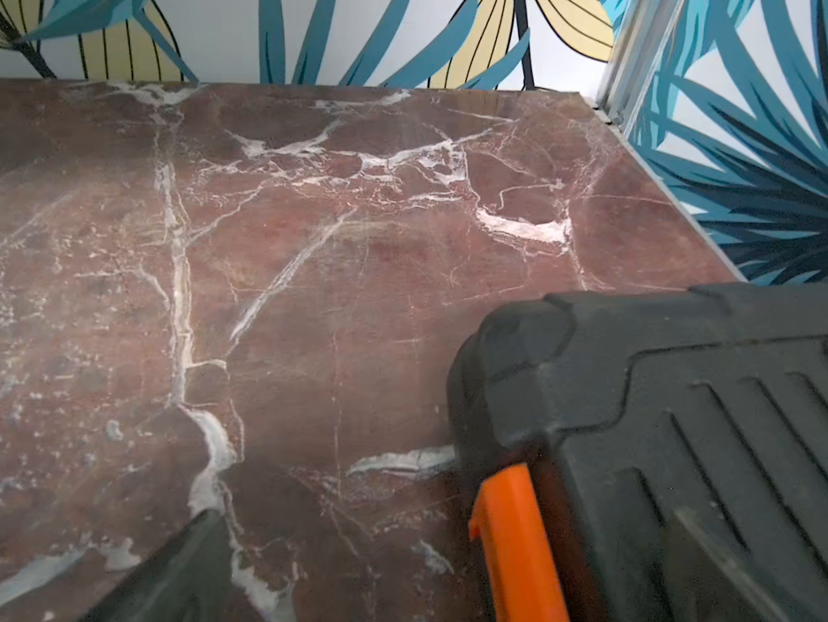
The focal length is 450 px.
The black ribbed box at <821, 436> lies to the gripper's right.
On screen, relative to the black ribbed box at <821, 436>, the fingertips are lower.
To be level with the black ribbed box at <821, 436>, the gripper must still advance 33 millimeters.
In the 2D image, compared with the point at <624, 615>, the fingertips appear higher.
